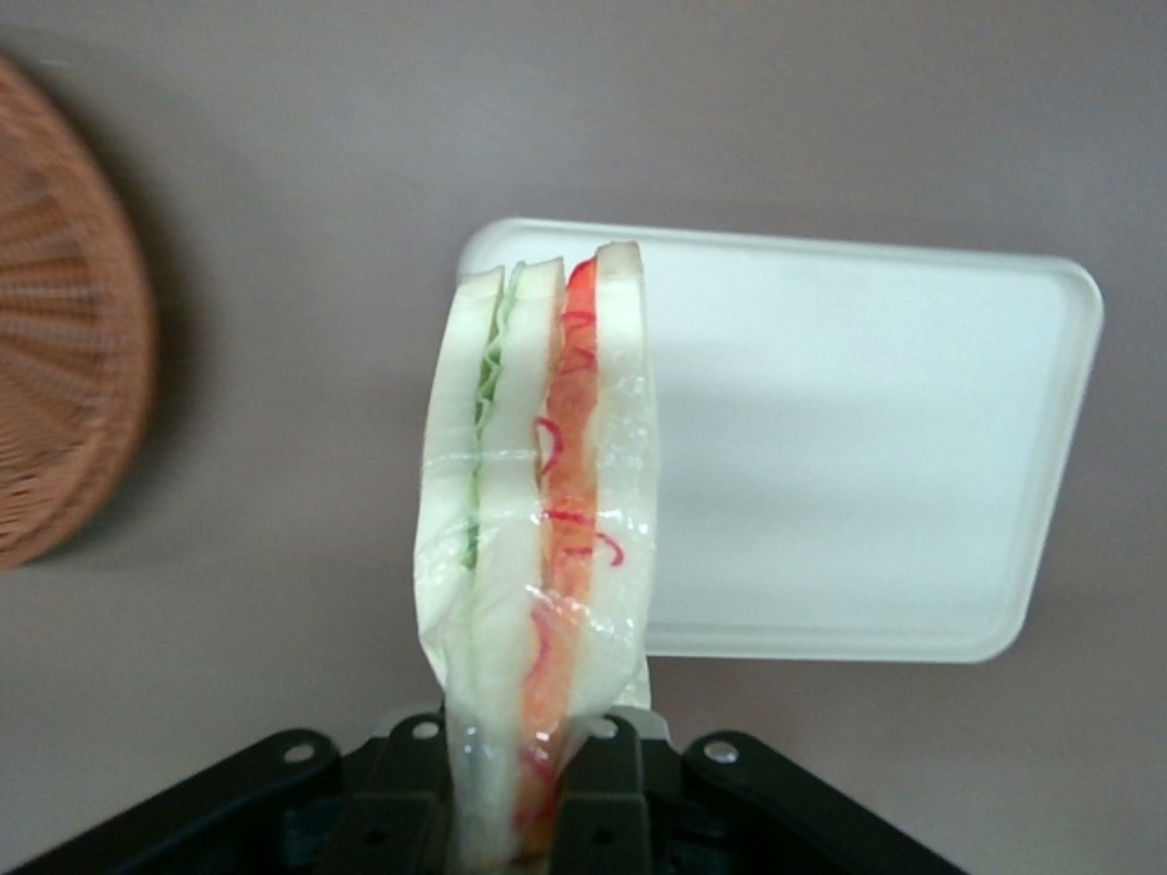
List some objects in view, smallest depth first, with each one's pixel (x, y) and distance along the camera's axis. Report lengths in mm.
1. brown wicker basket: [77, 319]; 378 mm
2. white plastic tray: [865, 447]; 440 mm

